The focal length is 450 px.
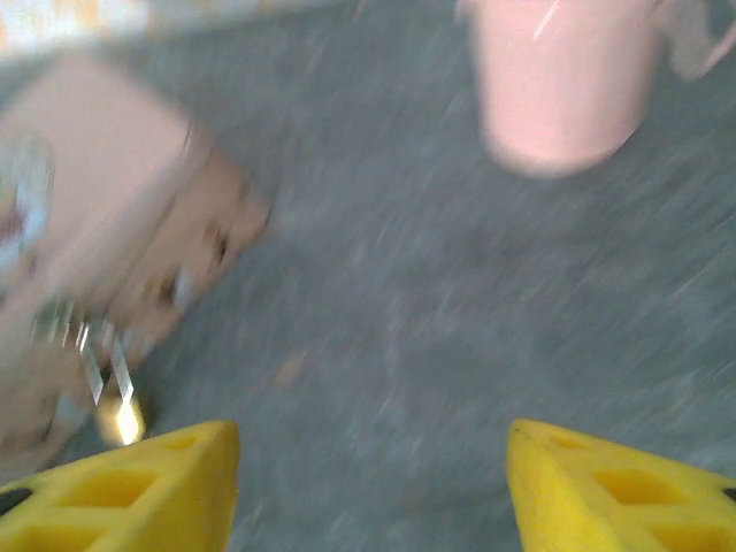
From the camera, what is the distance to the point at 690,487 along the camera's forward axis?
0.064 m

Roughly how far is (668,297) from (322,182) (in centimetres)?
21.6

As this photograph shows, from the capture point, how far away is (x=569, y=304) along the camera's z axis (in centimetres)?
22.9

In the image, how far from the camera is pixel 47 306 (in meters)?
0.225

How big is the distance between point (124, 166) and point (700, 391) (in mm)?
307

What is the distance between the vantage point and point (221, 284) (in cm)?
30.1

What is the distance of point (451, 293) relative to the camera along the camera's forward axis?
9.85 inches

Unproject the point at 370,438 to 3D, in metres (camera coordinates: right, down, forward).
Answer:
(-0.001, 0.085, 0.230)

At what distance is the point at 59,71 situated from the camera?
31.5 cm

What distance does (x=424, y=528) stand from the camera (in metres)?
0.205

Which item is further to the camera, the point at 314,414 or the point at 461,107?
the point at 461,107

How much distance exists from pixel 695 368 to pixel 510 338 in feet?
0.266

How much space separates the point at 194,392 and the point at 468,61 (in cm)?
29.0

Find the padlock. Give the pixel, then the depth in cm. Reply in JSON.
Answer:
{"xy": [119, 416], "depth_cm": 26.1}

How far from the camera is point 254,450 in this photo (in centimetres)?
24.5

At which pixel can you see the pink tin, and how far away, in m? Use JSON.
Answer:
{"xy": [104, 219], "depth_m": 0.232}

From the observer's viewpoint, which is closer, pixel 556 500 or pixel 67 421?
pixel 556 500

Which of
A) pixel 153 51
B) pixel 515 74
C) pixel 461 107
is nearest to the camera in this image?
pixel 515 74

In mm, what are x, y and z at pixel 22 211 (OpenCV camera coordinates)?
(-202, -35, 257)
